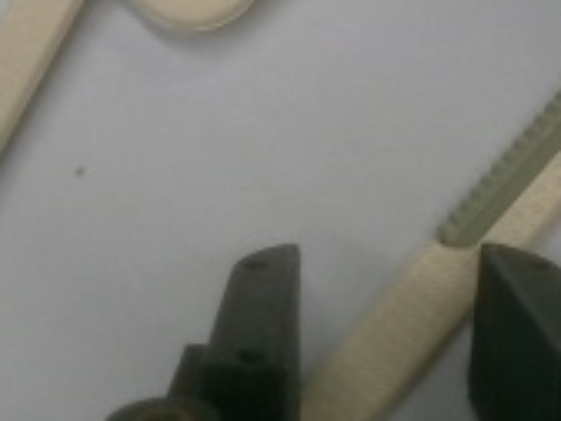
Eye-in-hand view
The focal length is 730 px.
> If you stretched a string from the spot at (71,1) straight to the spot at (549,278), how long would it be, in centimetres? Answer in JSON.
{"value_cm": 8.9}
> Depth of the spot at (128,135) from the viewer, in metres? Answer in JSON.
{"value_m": 0.120}
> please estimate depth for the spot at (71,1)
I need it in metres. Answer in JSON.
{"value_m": 0.126}
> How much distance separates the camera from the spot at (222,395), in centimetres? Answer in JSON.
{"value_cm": 6.7}
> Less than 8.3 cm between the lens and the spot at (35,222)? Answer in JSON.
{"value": false}
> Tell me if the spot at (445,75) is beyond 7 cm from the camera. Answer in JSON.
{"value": true}
